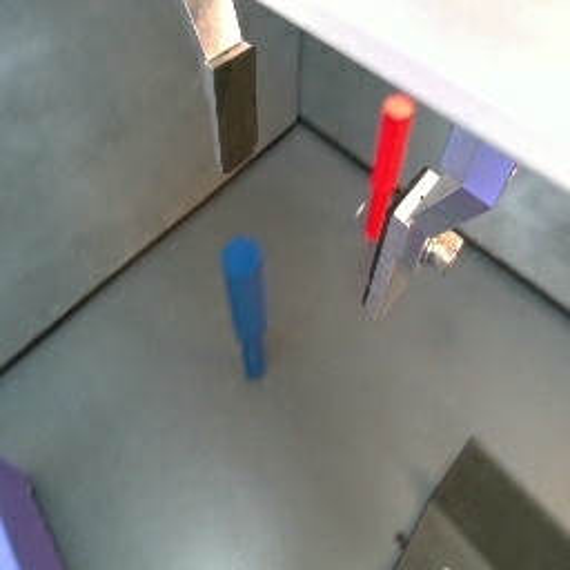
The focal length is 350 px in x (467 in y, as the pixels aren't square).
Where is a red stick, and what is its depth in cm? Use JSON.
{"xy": [399, 110], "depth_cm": 25.4}
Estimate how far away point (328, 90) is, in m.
0.387
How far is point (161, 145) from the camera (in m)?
0.326
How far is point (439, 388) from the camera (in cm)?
26.2
